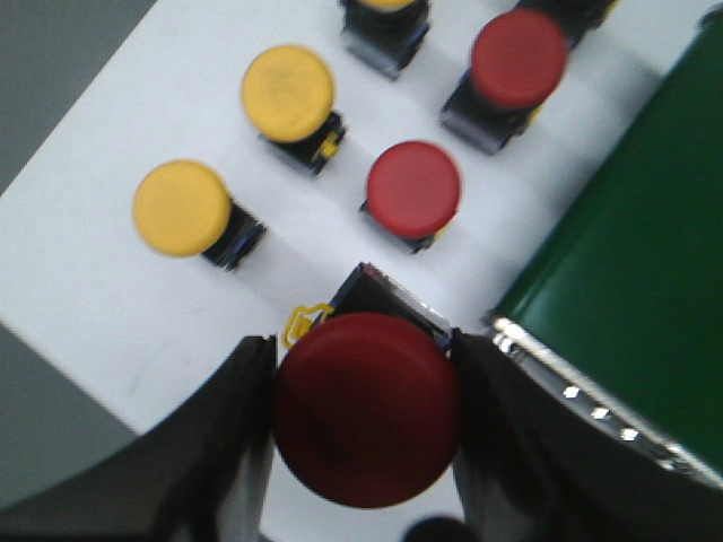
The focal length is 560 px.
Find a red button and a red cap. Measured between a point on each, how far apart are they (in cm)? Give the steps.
Red button: pixel (367, 405), depth ≈ 10.4 cm
Red cap: pixel (521, 47), depth ≈ 22.4 cm
Difference across the image ≈ 12.6 cm
Depth difference = 22.4 - 10.4 = 12.0 cm
Total distance = sqrt(difference across the image^2 + depth difference^2) = sqrt(12.6^2 + 12.0^2) = 17.4 cm
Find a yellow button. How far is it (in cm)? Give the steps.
Location: (182, 203)
Opposite edges: (147, 242), (215, 174)
Span in the image = sqrt((215 - 147)^2 + (242 - 174)^2) = 96 px
Actual span ≈ 3.8 cm
Depth = focal length * actual span / span in the image = 560 * 3.8 / 96 = 22.2 cm
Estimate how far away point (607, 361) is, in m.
0.219
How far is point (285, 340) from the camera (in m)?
0.270
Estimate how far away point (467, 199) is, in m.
0.295
